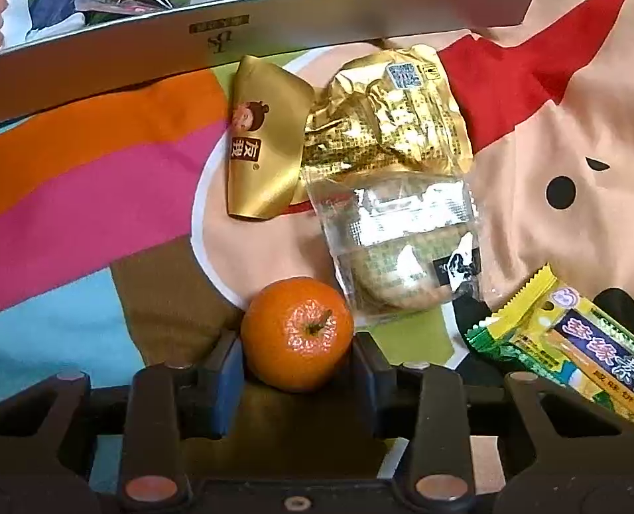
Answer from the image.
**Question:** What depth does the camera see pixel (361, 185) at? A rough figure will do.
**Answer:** 178 millimetres

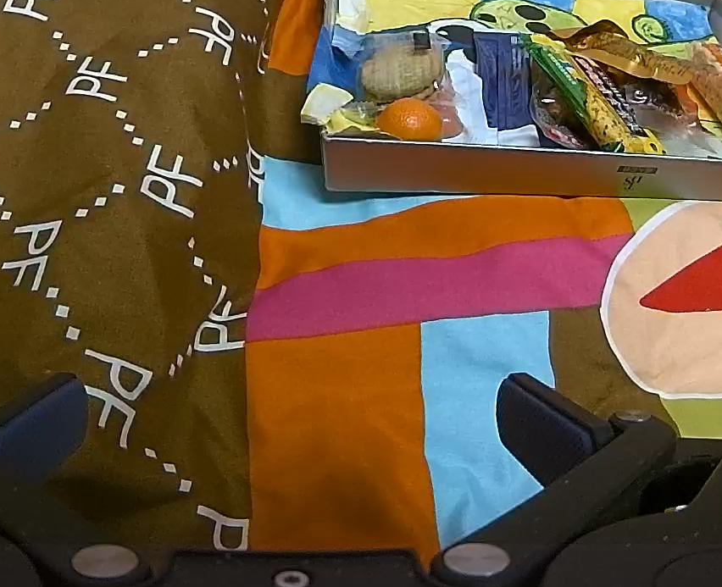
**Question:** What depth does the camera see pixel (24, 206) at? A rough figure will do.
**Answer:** 240 millimetres

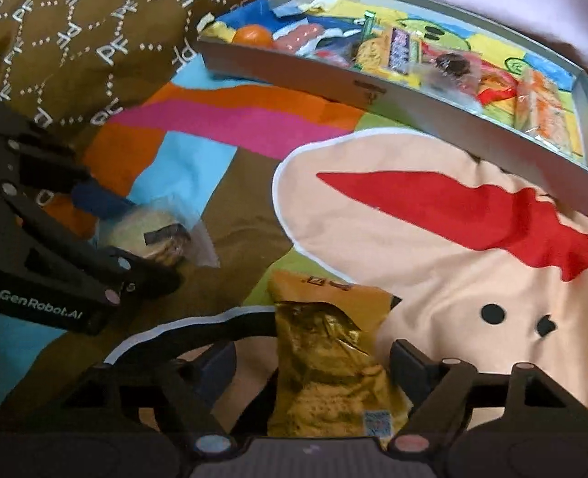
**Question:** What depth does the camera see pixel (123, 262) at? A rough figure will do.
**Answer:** 136 millimetres

